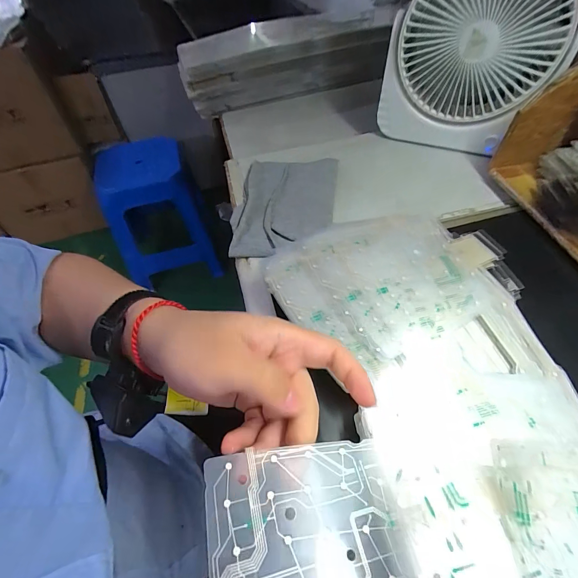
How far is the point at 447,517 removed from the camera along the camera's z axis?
0.482 feet

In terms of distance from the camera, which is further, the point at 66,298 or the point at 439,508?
the point at 66,298

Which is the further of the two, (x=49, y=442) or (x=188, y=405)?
(x=188, y=405)

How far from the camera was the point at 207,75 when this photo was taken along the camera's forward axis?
20.65 inches

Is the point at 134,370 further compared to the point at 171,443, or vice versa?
the point at 171,443

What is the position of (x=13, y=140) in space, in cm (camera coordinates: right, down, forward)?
(-102.4, -55.1, 123.2)

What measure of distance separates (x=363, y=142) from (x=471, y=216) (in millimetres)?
194

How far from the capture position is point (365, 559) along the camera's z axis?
145mm

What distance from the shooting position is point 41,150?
4.168 feet

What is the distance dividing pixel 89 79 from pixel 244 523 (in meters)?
1.476

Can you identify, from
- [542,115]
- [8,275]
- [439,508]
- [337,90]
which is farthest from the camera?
[337,90]

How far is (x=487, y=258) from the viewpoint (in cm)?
29.3

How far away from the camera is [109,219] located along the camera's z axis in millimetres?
1191

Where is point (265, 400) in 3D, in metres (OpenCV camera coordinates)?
(-0.013, 0.061, 0.180)

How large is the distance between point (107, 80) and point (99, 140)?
0.715 feet

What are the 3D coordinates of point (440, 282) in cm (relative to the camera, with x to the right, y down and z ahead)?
(12.9, -0.6, 28.2)

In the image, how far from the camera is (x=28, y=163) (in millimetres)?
1299

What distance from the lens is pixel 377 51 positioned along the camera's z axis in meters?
0.593

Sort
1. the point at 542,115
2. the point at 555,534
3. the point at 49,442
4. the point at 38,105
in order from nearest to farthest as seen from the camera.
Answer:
the point at 555,534, the point at 49,442, the point at 542,115, the point at 38,105

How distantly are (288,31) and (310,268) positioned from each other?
2.032ft

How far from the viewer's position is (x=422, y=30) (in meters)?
0.397

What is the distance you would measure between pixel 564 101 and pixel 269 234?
1.148 feet

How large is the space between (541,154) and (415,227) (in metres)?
0.225
